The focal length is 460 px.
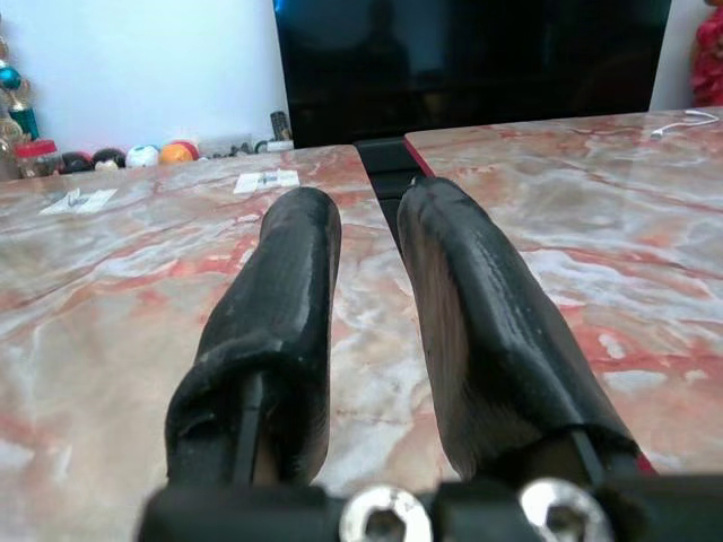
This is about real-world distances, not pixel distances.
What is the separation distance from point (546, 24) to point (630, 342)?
934 mm

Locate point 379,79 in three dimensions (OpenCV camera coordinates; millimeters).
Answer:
(42, -419, 974)

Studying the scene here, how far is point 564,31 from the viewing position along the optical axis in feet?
3.143

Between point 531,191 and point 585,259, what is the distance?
0.158 meters

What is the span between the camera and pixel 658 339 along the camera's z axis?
0.829 feet

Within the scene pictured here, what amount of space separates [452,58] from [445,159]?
0.482 m

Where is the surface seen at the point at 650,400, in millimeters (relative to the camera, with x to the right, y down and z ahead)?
(141, 64, 214)

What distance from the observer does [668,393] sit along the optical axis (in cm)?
21.7

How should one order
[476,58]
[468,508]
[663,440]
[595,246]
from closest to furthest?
[468,508] → [663,440] → [595,246] → [476,58]

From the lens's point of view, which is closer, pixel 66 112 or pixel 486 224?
pixel 486 224

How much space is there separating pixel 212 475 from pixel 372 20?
1.009 meters

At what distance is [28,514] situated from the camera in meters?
0.192

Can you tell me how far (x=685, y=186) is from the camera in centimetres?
45.4

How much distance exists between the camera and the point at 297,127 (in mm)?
1018

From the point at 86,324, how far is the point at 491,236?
1.105ft

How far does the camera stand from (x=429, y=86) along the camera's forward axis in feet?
3.259

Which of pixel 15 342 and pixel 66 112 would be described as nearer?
pixel 15 342

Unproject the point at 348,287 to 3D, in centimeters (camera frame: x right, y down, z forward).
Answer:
(-0.9, 1.4, 34.6)

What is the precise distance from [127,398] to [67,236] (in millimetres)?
319

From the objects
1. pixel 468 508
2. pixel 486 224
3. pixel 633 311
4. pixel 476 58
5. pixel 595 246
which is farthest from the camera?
pixel 476 58

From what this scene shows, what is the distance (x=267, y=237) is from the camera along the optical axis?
8.0cm

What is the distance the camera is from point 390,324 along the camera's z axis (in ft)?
0.978

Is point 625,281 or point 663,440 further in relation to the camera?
point 625,281
